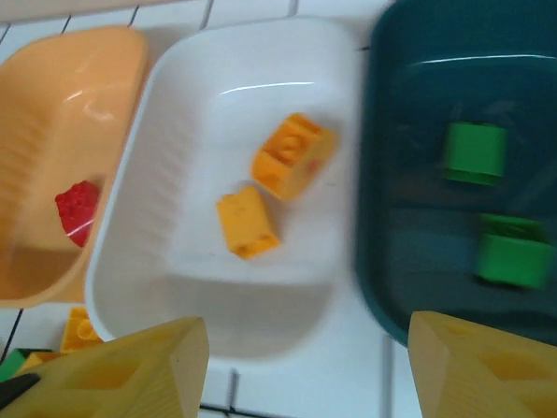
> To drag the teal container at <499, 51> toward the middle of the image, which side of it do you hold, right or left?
left
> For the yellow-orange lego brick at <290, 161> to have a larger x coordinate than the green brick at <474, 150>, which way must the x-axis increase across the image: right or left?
left
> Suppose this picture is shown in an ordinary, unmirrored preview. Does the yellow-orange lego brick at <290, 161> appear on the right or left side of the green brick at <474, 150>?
left
